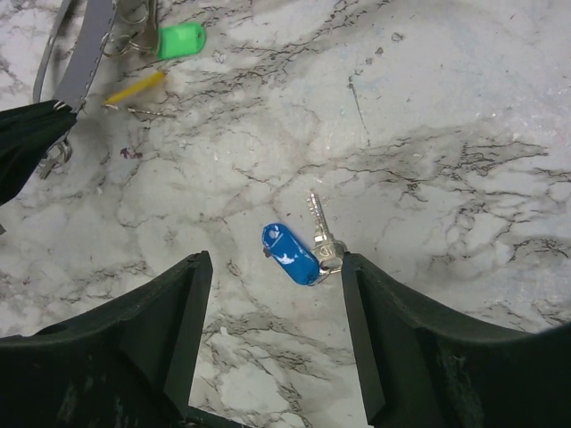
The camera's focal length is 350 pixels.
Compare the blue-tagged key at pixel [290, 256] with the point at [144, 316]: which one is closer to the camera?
The point at [144, 316]

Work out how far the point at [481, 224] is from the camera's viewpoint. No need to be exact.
Around 0.19 m

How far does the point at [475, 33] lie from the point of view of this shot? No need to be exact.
Around 0.18 m

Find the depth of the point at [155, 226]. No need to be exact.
Around 0.29 m

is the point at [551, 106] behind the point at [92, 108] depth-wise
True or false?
False

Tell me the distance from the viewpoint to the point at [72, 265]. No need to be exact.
Around 0.33 m

